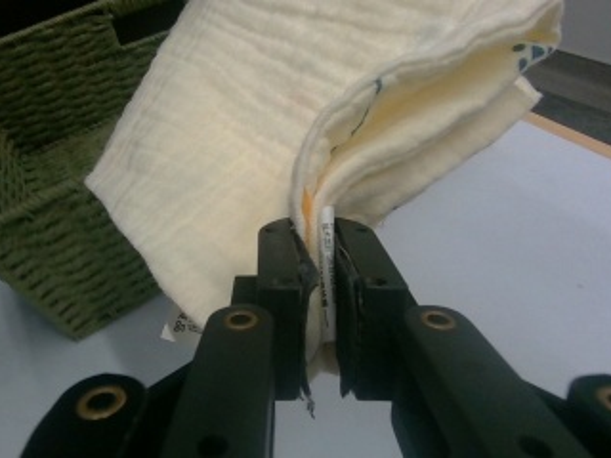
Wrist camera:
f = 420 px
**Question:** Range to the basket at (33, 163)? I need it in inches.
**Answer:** Seen from the camera, the basket at (33, 163) lies at a depth of 16.2 inches.

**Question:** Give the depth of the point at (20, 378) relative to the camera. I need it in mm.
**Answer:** The camera is separated from the point at (20, 378) by 265 millimeters.

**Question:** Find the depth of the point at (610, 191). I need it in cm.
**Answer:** From where the picture was taken, the point at (610, 191) is about 33.6 centimeters away.

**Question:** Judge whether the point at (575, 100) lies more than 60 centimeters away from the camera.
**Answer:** yes

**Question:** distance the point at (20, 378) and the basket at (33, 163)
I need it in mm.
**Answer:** Measured in 3D, the distance from the point at (20, 378) to the basket at (33, 163) is 242 millimeters.

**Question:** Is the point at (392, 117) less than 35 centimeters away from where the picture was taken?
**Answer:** yes

